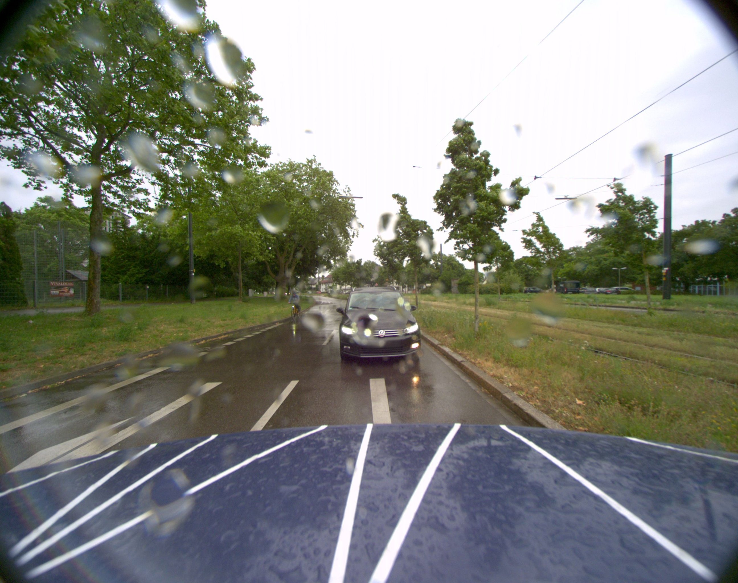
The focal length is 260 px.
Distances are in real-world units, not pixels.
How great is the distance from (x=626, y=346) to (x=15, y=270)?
26596 mm

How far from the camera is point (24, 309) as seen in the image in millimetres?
13213

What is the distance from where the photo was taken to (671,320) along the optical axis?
922cm

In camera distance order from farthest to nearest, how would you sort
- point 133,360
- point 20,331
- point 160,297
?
point 160,297 > point 20,331 > point 133,360

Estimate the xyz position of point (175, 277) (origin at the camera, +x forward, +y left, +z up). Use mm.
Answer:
(24603, 18467, 1600)

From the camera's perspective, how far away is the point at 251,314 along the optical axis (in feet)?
51.1

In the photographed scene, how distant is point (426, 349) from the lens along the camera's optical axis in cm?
707

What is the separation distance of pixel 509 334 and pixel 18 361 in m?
11.6

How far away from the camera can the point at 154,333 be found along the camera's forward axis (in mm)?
8716

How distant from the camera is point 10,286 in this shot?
13258mm

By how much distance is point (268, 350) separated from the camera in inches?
301

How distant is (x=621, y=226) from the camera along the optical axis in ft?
37.7

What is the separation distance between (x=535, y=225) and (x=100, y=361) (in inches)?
869

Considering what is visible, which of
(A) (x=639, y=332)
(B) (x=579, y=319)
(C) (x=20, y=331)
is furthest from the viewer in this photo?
(B) (x=579, y=319)

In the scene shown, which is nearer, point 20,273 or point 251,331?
point 251,331

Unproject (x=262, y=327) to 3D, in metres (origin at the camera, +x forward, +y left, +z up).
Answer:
(12.21, 5.09, -1.57)

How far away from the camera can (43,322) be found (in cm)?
888

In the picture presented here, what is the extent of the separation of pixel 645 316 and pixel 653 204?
5.03 m

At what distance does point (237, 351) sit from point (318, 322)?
21.7 feet

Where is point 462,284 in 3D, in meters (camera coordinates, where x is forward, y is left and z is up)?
(49.91, -17.66, 1.95)

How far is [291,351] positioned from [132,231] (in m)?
23.3

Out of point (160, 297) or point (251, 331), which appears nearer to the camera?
point (251, 331)
